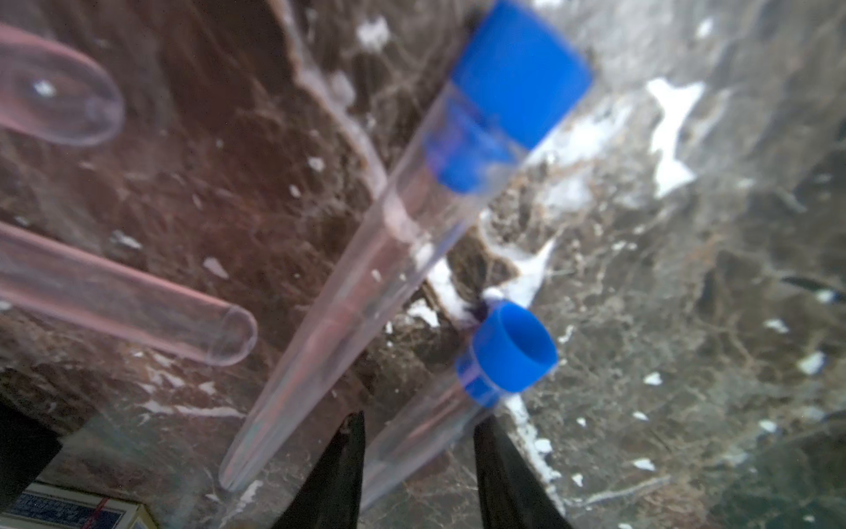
Operator: Where's the test tube at (95, 289) relative to you, gripper frame, all three ways?
Robot: 7.9 centimetres to the left / 4.8 centimetres up / 0.0 centimetres back.
